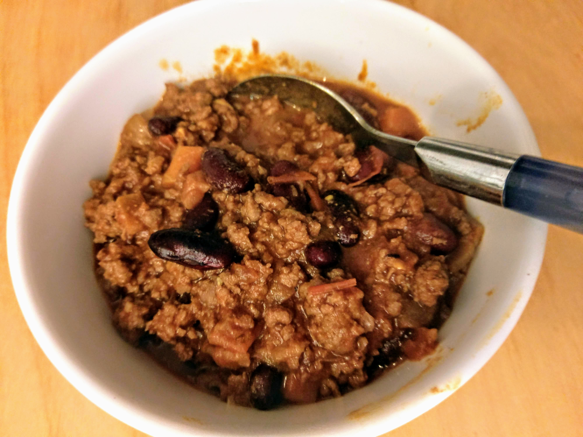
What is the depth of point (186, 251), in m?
0.112
